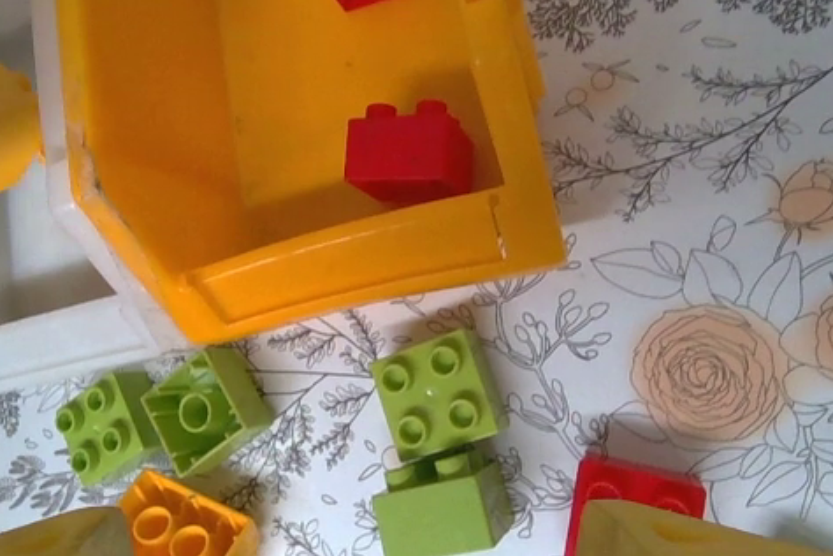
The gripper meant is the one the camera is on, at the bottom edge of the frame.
- What lateral offset separates the orange-yellow bin located at column 289, row 266 from the gripper's fingertips? I need it in cm.
= 1.7 to the left
- How far ahead along the tool axis is the orange-yellow bin located at column 289, row 266 from the TCP? I need it in cm. Number only.
= 11.3
